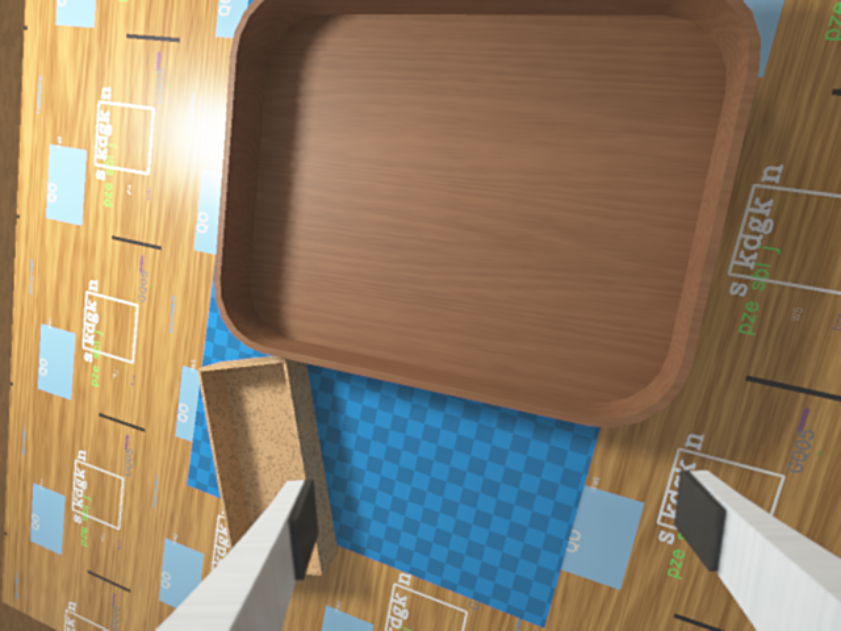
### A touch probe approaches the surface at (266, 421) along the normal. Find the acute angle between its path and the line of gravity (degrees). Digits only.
0

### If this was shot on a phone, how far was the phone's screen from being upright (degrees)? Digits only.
72

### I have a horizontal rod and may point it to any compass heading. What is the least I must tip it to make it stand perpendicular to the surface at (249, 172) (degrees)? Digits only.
0

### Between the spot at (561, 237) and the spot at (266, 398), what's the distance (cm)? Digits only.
25.0

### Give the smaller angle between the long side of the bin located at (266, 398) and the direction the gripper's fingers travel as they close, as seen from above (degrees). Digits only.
83

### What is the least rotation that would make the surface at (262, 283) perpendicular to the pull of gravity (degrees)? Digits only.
0

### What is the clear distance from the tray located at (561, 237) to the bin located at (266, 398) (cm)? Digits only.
0.4

